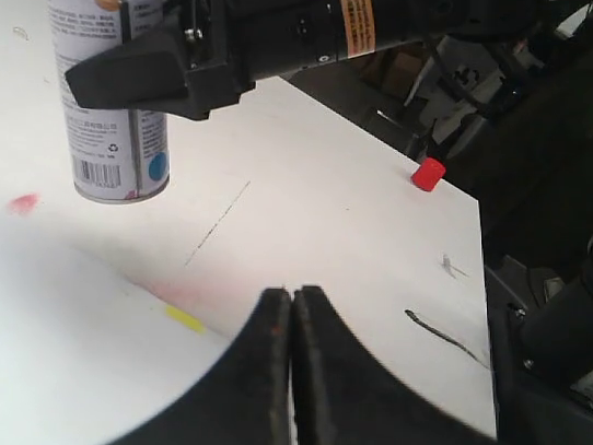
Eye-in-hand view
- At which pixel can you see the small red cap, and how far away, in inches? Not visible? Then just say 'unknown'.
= (428, 174), 29 inches
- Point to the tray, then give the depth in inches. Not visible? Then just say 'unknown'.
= unknown
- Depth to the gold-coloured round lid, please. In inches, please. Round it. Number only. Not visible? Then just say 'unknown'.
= unknown
